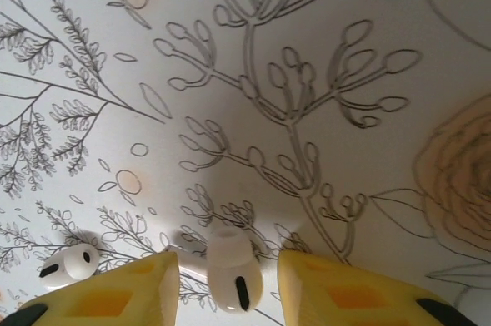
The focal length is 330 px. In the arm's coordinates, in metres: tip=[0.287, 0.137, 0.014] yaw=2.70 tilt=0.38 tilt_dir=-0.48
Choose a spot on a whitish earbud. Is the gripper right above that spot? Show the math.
Whitish earbud: at (234, 271)
Going straight down, the gripper lands at: (230, 265)
Gap right in the picture ≈ 0.003 m
Gap up in the picture ≈ 0.004 m
Picture right, in the arm's axes = (cos(yaw), sin(yaw)) = (cos(2.70), sin(2.70)) = (-0.904, 0.427)
Picture up, in the arm's axes = (-sin(yaw), cos(yaw)) = (-0.427, -0.904)
Move = gap right × picture right + gap up × picture up = 0.003 × (-0.904, 0.427) + 0.004 × (-0.427, -0.904) = (-0.004, -0.002) m
Goal = tip + move = (0.287, 0.137) + (-0.004, -0.002) = (0.283, 0.135) m
Distance to move = √((-0.004)² + (-0.002)²) = 0.004 m
Lined up (within 0.02 m)? 0.004 < 0.02, so yes
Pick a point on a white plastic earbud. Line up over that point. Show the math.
White plastic earbud: at (72, 264)
Going straight down, the gripper lands at: (230, 265)
Gap right in the picture ≈ -0.059 m
Gap up in the picture ≈ -0.017 m
Picture right, in the arm's axes = (cos(yaw), sin(yaw)) = (cos(2.70), sin(2.70)) = (-0.904, 0.427)
Picture up, in the arm's axes = (-sin(yaw), cos(yaw)) = (-0.427, -0.904)
Move = gap right × picture right + gap up × picture up = -0.059 × (-0.904, 0.427) + (-0.017) × (-0.427, -0.904) = (0.061, -0.010) m
Goal = tip + move = (0.287, 0.137) + (0.061, -0.010) = (0.348, 0.127) m
Distance to move = √(0.061² + (-0.010)²) = 0.062 m
Lined up to begin with (within 0.02 m)? 0.062 ≥ 0.02, so no
